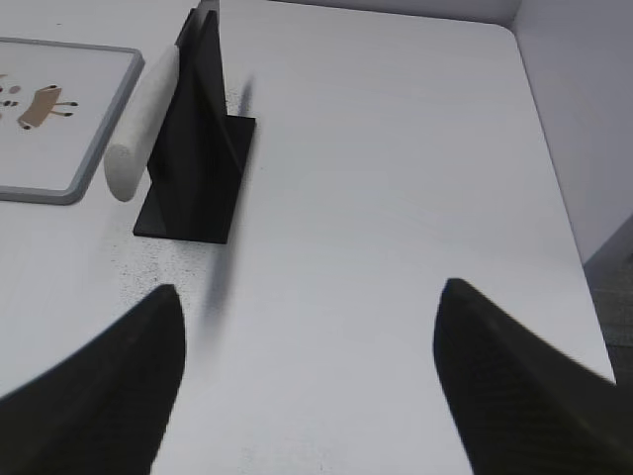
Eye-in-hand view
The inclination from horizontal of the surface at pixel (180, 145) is 89°.
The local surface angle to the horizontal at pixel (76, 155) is 1°.
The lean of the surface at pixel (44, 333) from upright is 90°.
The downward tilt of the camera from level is 55°.
